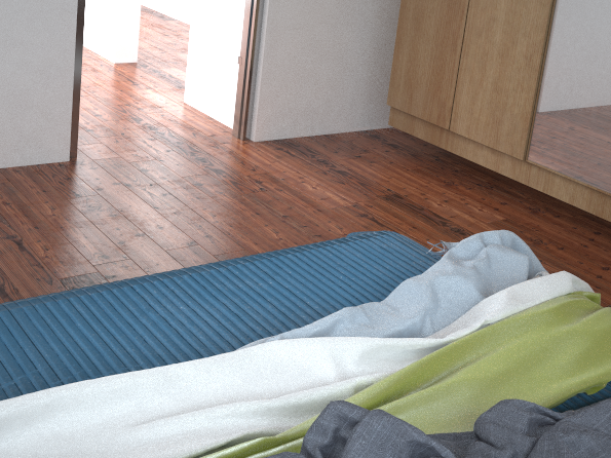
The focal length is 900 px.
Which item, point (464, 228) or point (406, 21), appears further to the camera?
point (406, 21)

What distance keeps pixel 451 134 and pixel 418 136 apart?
222mm

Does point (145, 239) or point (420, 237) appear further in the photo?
point (420, 237)

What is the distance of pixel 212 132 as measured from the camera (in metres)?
4.42

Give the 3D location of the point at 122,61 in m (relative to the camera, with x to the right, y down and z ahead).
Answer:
(-1.16, -1.05, 5.57)

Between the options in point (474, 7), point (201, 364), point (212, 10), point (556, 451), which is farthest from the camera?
point (212, 10)

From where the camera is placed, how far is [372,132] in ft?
15.5

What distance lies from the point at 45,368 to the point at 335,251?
0.93 metres

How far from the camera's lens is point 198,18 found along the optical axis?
15.2 ft

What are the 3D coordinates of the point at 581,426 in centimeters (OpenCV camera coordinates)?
(48, 34, 164)

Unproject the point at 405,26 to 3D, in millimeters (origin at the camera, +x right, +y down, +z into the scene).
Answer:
(480, -969, 4219)

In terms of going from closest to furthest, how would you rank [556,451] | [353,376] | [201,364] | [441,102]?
[556,451] → [201,364] → [353,376] → [441,102]

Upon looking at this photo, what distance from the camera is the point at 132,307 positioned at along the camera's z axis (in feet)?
6.88

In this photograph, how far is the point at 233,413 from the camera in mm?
1679

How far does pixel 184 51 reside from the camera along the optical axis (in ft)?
20.0

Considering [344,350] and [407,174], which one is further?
[407,174]

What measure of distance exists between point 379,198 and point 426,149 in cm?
85

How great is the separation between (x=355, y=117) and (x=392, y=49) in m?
0.41

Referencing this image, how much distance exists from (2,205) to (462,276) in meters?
1.84

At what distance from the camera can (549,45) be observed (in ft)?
11.8

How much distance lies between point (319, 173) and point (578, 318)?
6.76 feet

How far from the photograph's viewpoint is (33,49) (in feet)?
11.6

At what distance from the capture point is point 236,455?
1.54 m
